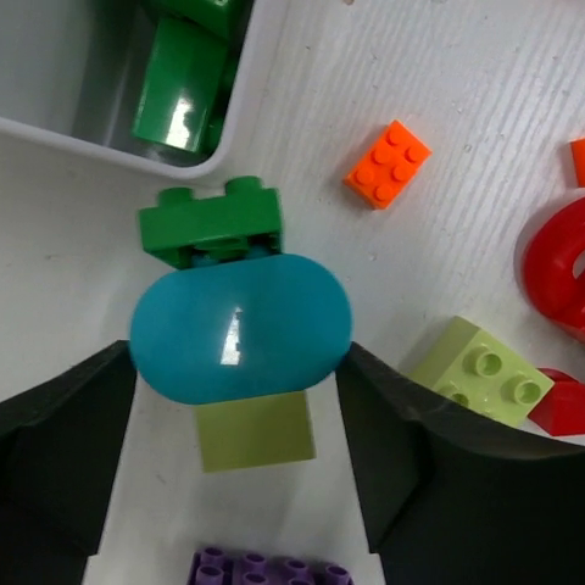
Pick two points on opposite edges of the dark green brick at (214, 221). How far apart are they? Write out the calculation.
True span ≈ 3.3 cm
Opposite edges: (141, 234), (280, 211)
Span in pixels = √((280 - 141)² + (234 - 211)²) = 141 px
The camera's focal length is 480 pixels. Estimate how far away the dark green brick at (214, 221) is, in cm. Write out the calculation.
Distance = focal length · true span / span in pixels = 480 · 3.3 / 141 = 11.2 cm
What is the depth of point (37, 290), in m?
0.171
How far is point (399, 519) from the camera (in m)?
0.086
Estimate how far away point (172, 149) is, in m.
0.134
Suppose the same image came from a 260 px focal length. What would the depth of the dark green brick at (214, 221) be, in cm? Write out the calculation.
Distance = focal length · true span / span in pixels = 260 · 3.3 / 141 = 6.1 cm
